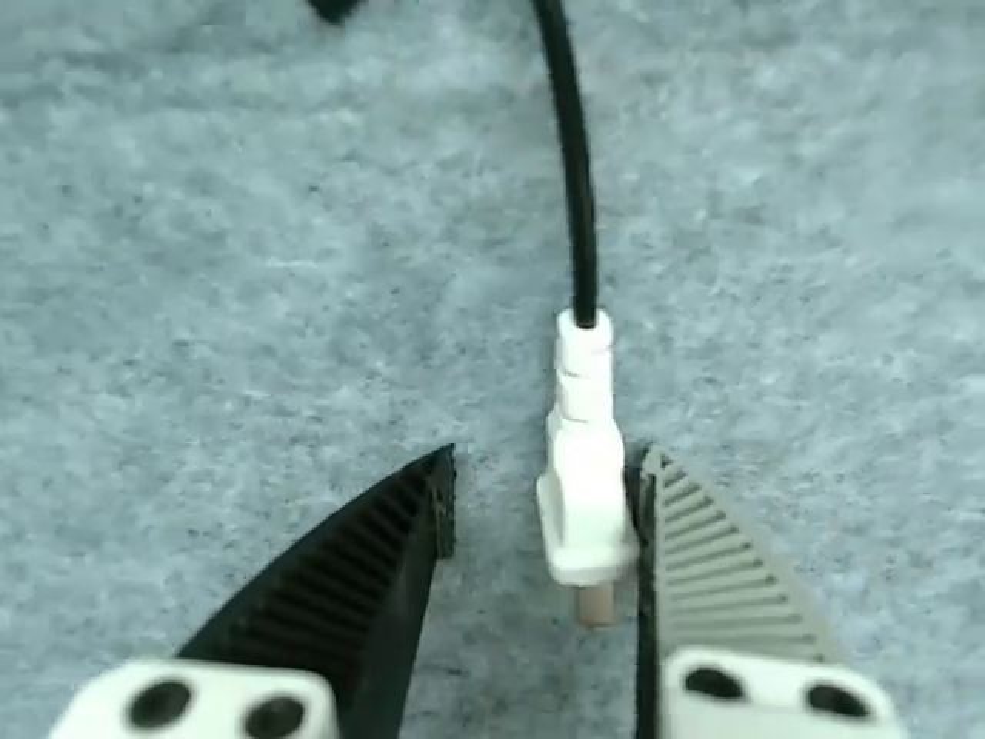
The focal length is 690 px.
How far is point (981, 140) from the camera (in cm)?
9.5
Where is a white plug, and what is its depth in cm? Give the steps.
Location: (587, 527)
Edge pixels: (545, 472), (624, 462)
Apparent size = √((624 − 545)² + (472 − 462)²) = 80 px
True size ≈ 1.3 cm
Depth = focal length × true size / apparent size = 690 × 1.3 / 80 = 11.2 cm
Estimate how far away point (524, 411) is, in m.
0.11
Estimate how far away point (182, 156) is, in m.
0.10
